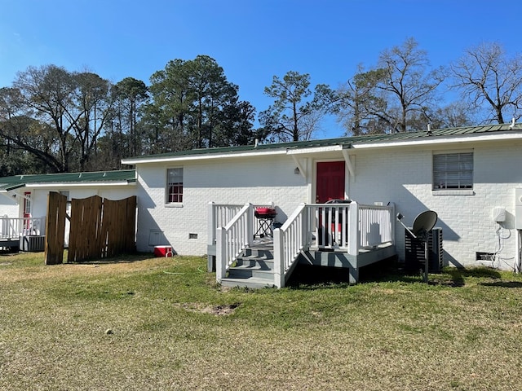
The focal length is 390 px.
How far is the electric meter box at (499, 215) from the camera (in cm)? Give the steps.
Edge pixels: (498, 206), (498, 223)
Real size ≈ 34.8 cm
Apparent size = 223 - 206 = 17 px
Distance from the camera = focal length · real size / apparent size = 390 · 34.8 / 17 = 798.4 cm
